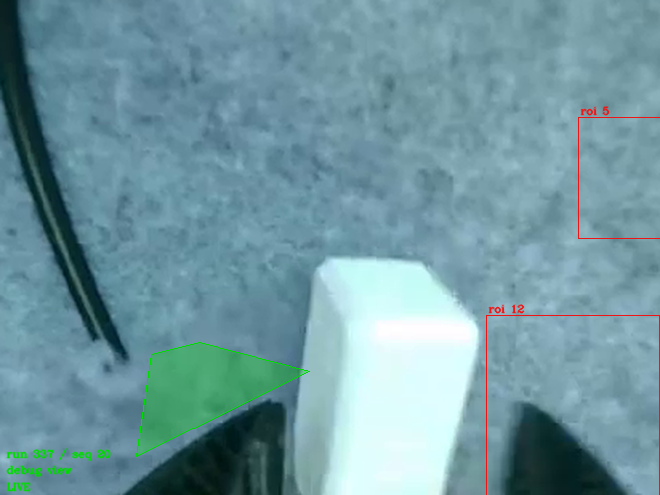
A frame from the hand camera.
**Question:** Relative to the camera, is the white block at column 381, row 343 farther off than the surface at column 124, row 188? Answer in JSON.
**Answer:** {"estimate": false}

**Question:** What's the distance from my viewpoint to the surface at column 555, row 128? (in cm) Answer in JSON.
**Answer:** {"estimate_cm": 13.3}

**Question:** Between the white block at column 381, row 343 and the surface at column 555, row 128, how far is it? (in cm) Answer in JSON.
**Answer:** {"estimate_cm": 5.3}

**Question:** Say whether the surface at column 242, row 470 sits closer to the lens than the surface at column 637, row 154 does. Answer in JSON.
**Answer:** {"estimate": true}

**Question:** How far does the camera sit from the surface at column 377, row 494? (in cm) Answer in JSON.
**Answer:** {"estimate_cm": 12.0}

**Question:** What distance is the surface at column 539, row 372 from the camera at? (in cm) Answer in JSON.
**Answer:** {"estimate_cm": 14.5}

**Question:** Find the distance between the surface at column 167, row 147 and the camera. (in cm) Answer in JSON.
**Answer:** {"estimate_cm": 13.8}

